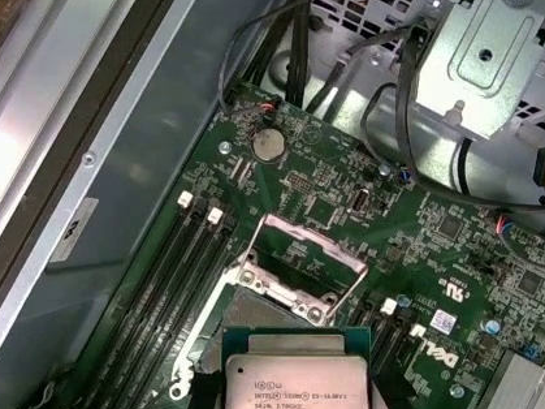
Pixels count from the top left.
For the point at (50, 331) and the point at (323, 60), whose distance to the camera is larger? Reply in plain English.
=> I'd go with the point at (323, 60).
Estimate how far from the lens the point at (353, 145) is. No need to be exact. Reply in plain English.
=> Roughly 0.32 metres from the viewpoint.
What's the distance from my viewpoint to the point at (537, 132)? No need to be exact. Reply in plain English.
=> 0.33 metres, roughly.
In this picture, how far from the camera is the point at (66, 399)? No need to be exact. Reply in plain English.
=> Estimated at 0.31 metres.
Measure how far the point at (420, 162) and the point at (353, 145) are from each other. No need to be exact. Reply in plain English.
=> That's roughly 0.05 metres.
